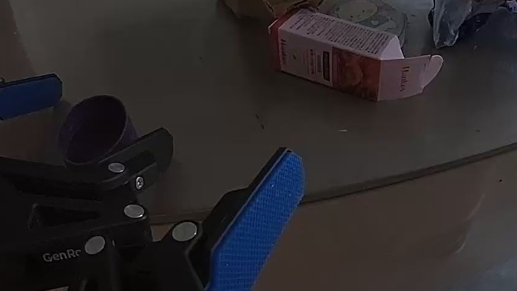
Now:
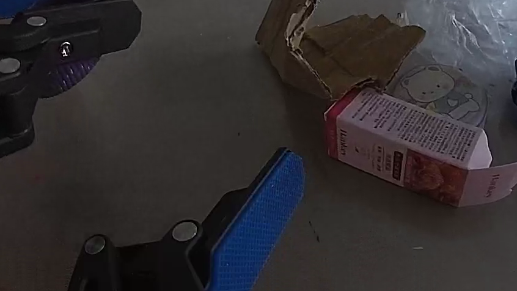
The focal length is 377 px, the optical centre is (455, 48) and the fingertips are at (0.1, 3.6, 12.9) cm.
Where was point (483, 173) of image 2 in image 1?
[393, 65]
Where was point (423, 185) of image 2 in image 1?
[347, 82]
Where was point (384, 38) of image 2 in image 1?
out of view
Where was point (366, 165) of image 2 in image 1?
[303, 71]
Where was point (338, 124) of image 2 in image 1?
[279, 34]
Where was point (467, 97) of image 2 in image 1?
[387, 18]
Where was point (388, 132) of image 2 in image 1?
[318, 36]
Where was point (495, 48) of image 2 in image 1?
out of view
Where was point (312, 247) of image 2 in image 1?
[257, 133]
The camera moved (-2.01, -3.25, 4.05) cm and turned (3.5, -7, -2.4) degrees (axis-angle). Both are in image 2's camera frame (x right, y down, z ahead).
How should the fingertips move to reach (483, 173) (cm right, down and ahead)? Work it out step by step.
Same point in image 1: (393, 65)
Lens distortion: small
Without the rotation = (393, 65) rotated by (-3.5, 7, 2.4) degrees = (438, 86)
Parallax in y = 86 - 173 = -87 px
Pixels from centre = 86 - 48 = 38 px
Depth = (focal length * move down - pixels from centre * move ahead) / parallax = (377 * (-3.25) - 38 * 4.05) / (-87) = (-1225.25 - 153.9) / (-87) = -1379.15 / (-87) = 15.9 cm
Right of the camera ≈ 1.2 cm
Down from the camera ≈ 5.5 cm
From the fingertips = (right, down, depth) - fingertips = (1.2, 5.5, 15.9) - (0.1, 3.6, 12.9) = (1.1, 1.9, 3.0) cm
Is that point where the fingertips would close? no
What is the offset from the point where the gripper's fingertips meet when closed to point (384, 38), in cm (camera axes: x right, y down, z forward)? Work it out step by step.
Same point in image 1: out of view, so can't triangulate
Depth by eye ≈ 19.6 cm
Right of the camera = (x - centre x) * depth / focal length = (384 - 455) * 19.6 / 377 = -3.7 cm
Down from the camera = (y - centre y) * depth / focal length = (38 - 48) * 19.6 / 377 = -0.5 cm
From the fingertips = (right, down, depth) - fingertips = (-3.7, -0.5, 19.6) - (0.1, 3.6, 12.9) = (-3.8, -4.1, 6.7) cm
Is that point where the fingertips would close? no
